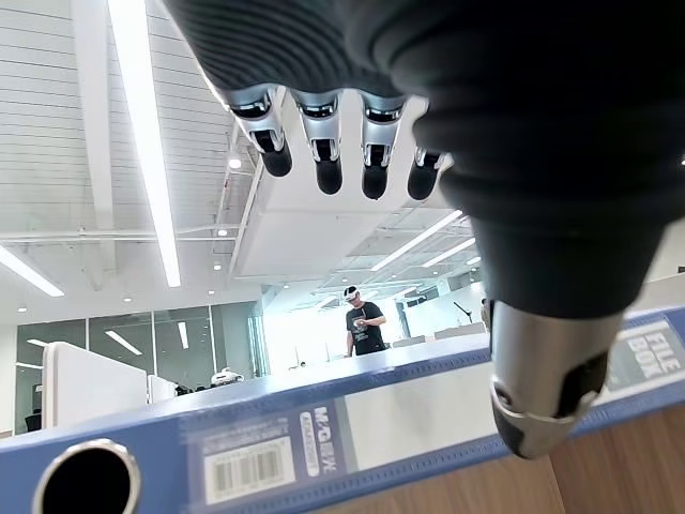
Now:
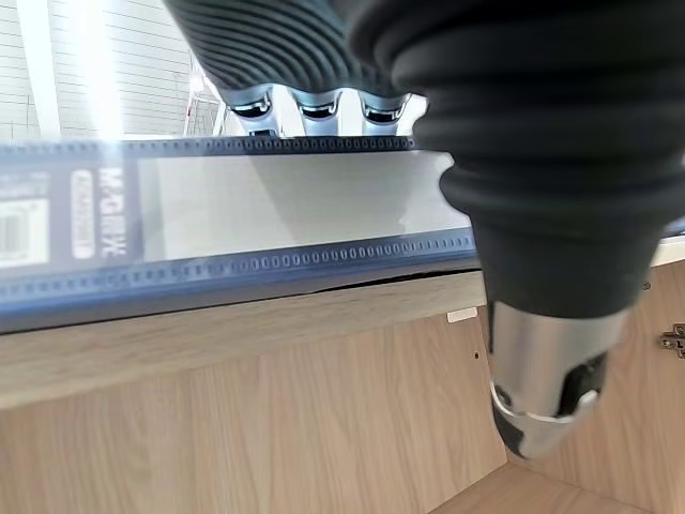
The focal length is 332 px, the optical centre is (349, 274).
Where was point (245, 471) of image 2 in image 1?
out of view
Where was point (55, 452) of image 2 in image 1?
out of view
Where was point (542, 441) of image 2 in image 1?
on the gripper
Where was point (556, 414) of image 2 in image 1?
on the gripper
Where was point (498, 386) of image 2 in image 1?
on the gripper
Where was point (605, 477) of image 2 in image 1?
out of view
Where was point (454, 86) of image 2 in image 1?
on the gripper
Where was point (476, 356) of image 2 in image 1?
hidden
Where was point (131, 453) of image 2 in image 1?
out of view
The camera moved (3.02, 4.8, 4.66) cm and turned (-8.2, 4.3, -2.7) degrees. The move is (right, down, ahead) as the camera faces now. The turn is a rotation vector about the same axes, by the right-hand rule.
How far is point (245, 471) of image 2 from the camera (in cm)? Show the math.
Same point in image 1: out of view, so can't triangulate
Depth ~ 40.3 cm
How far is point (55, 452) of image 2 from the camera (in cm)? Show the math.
Same point in image 1: out of view, so can't triangulate
Depth ~ 32.2 cm
